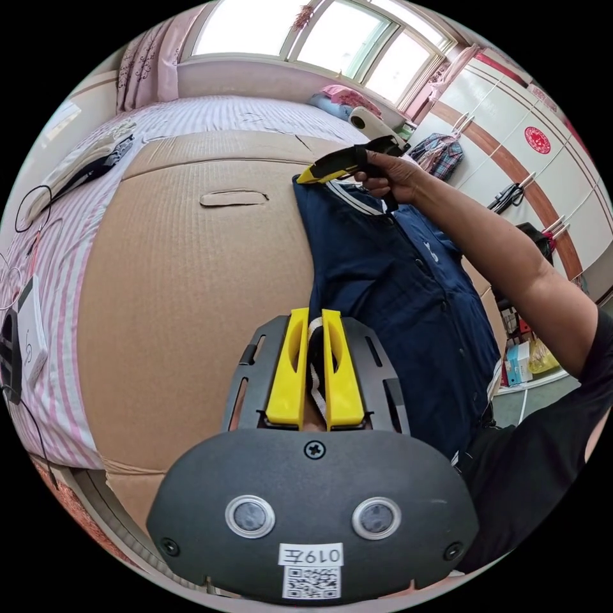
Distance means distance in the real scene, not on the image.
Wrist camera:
Euclidean distance point 194,219 to point 151,318: 20.1 cm
closest between point 317,216 and point 405,336: point 405,336
proximity winner point 351,209 vs point 194,219: point 194,219
line length point 428,426 to point 405,336: 18.7 cm
camera depth of point 428,426: 25.9 cm
point 151,318 depth from viewpoint: 19.5 cm
range to point 177,437: 15.2 cm
point 351,209–point 177,437 distance: 57.6 cm
